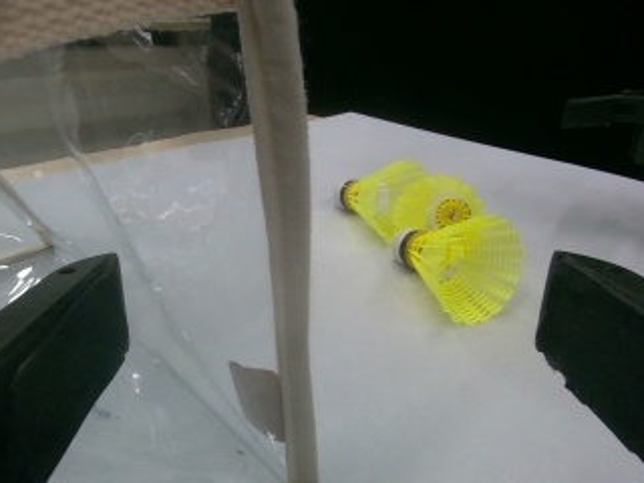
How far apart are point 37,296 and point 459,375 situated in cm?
20.9

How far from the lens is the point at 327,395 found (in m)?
0.21

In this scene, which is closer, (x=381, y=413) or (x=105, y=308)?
(x=105, y=308)

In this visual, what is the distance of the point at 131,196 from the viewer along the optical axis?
1.242 feet

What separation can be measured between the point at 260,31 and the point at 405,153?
0.50 metres

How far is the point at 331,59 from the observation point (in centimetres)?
127.8

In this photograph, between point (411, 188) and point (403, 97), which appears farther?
point (403, 97)

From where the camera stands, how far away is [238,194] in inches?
16.07

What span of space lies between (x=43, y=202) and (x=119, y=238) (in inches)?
3.68

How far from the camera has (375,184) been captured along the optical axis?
336mm

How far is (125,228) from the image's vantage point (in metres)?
0.33

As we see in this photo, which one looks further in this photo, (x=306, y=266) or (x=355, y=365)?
(x=355, y=365)

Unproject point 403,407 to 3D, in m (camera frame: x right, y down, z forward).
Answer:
(0.038, 0.078, 0.209)

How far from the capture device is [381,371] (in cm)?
22.8

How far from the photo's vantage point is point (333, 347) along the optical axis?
0.786 ft

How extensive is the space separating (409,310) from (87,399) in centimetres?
22.2

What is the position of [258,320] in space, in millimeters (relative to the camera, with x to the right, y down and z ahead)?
(-37, 46, 252)

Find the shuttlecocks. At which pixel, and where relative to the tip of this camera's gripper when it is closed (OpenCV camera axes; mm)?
[453, 252], offset (87, 0, 186)
